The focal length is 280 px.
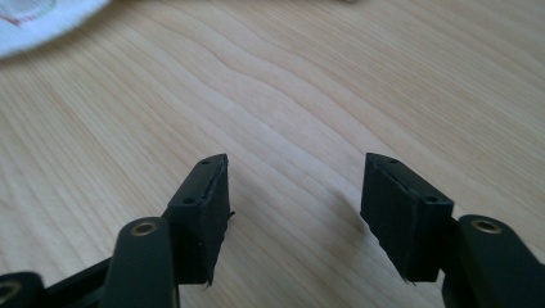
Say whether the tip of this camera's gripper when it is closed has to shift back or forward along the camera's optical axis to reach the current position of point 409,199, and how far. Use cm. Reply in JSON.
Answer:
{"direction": "back", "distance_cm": 4.4}

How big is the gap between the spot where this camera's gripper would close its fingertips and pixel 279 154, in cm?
1.3

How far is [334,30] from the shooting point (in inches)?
6.31

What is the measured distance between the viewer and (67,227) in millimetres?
104

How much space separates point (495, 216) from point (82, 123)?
18.2 cm

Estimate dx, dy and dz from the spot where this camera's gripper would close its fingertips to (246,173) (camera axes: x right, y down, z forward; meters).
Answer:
(-0.020, 0.002, 0.005)

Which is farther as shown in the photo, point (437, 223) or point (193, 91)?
point (193, 91)

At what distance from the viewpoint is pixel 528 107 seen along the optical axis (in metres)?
0.142

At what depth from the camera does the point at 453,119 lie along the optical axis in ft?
0.445

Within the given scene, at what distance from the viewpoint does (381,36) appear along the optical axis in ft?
0.524

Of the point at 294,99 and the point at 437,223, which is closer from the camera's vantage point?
the point at 437,223

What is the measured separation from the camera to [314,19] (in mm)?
163

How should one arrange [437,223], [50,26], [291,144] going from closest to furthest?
[437,223] → [291,144] → [50,26]

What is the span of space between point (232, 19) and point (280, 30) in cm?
2.9

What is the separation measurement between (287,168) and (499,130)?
0.348ft

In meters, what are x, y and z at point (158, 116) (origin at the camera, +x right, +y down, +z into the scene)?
(-0.052, -0.017, 0.128)

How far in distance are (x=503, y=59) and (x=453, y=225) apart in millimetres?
144

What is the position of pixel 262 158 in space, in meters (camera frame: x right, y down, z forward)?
(-0.004, 0.002, 0.121)

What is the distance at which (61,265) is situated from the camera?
9.9 cm

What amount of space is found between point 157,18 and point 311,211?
0.447ft

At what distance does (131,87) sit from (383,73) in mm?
128

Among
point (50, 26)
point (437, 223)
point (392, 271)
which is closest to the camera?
point (437, 223)

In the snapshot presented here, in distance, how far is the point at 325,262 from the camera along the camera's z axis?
4.07 inches

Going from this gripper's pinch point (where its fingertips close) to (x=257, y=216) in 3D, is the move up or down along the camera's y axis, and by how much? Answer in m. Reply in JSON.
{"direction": "down", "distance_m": 0.018}

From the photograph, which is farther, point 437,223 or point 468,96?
point 468,96

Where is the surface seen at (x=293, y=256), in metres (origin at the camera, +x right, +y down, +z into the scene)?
(0.008, 0.038, 0.104)

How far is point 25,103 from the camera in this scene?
12.8 cm
